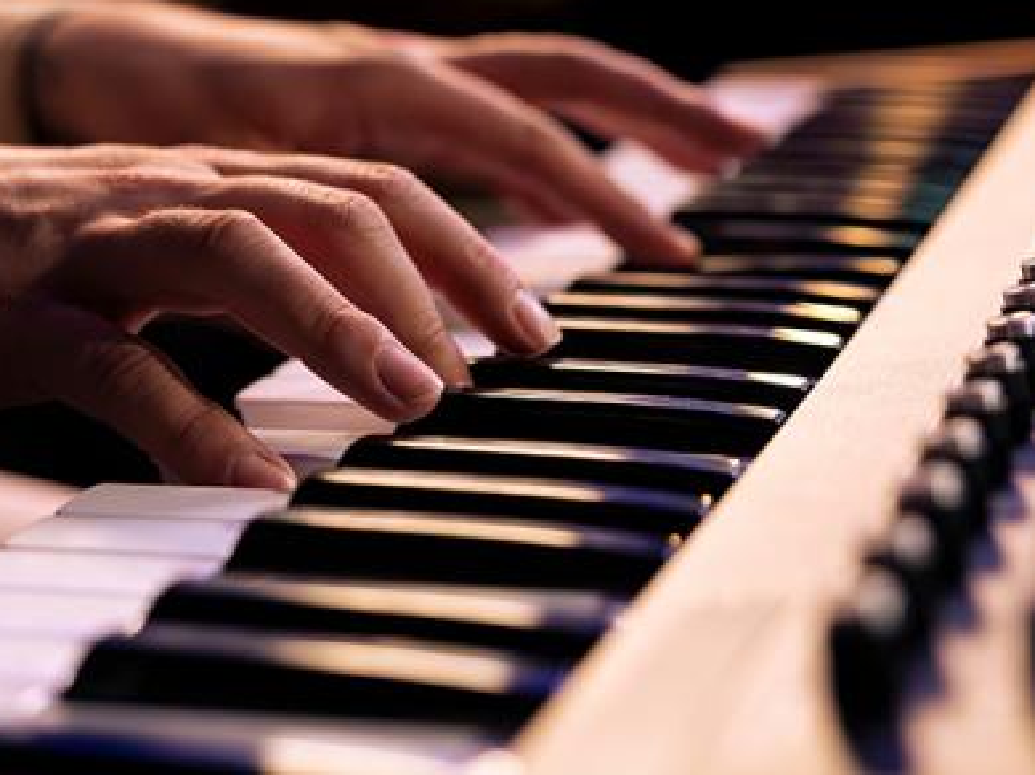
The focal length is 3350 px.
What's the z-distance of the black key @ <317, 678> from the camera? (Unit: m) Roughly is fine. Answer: 0.57 m.
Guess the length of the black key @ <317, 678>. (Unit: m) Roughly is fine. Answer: 0.08 m.
